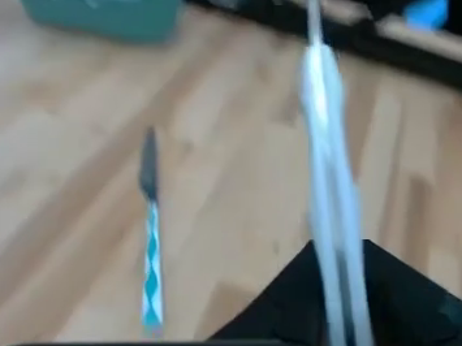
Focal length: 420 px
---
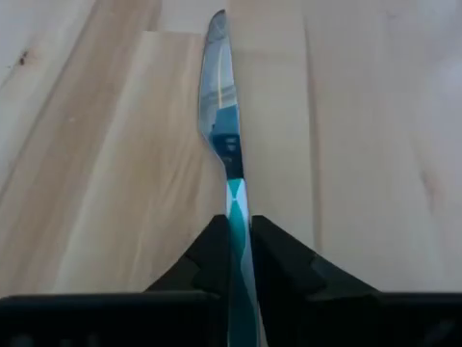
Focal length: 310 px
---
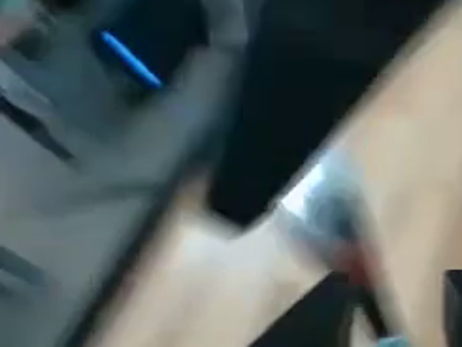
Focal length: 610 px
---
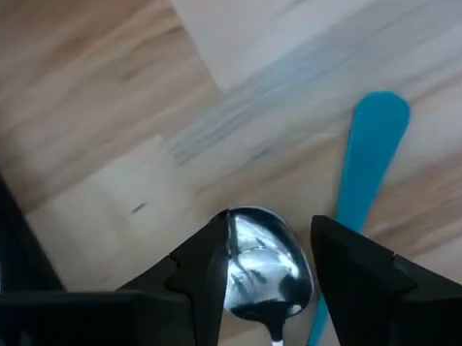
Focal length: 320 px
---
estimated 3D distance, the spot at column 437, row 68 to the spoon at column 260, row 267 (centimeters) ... 9.2
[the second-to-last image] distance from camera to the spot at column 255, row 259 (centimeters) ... 47.1
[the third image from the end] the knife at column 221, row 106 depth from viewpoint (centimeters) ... 11.8
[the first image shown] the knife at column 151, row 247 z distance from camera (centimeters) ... 37.3
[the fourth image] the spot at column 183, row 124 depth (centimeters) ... 12.4
